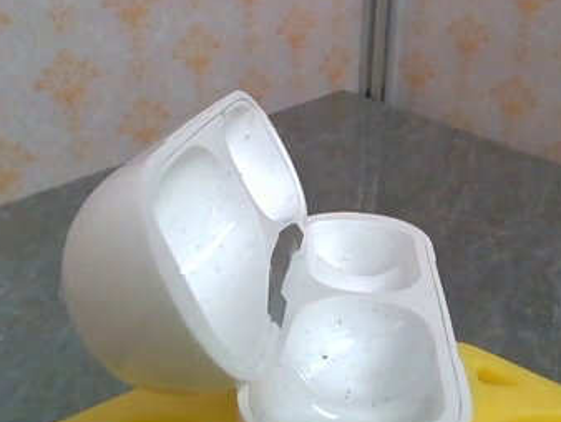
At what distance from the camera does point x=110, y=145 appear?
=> 0.651 m
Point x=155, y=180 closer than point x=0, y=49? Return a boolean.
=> True
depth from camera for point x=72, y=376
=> 0.416 m
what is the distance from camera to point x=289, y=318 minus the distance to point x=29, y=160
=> -0.528 m
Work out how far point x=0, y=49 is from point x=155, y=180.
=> 0.549 m
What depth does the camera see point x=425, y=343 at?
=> 0.068 m
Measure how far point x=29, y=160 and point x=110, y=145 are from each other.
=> 0.080 m
